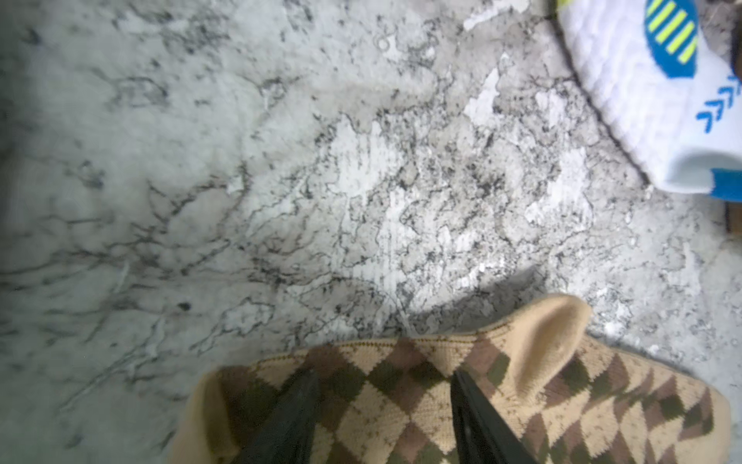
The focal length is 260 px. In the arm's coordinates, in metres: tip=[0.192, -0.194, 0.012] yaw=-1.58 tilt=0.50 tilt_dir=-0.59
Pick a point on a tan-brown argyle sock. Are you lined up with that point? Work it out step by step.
Tan-brown argyle sock: at (402, 402)
Where the gripper would land: (379, 383)
Offset right in the picture ≈ 0.008 m
Offset up in the picture ≈ -0.008 m
Picture right, in the arm's axes = (cos(yaw), sin(yaw)) = (cos(-1.58), sin(-1.58)) = (-0.009, -1.000)
Picture up, in the arm's axes = (-sin(yaw), cos(yaw)) = (1.000, -0.009)
Move = offset right * picture right + offset up * picture up = 0.008 * (-0.009, -1.000) + (-0.008) * (1.000, -0.009) = (-0.008, -0.008) m
Target = tip + move = (0.192, -0.194) + (-0.008, -0.008) = (0.184, -0.202) m
Length of the move = sqrt((-0.008)^2 + (-0.008)^2) = 0.011 m
Lined up (within 0.02 m)? 0.011 < 0.02, so yes
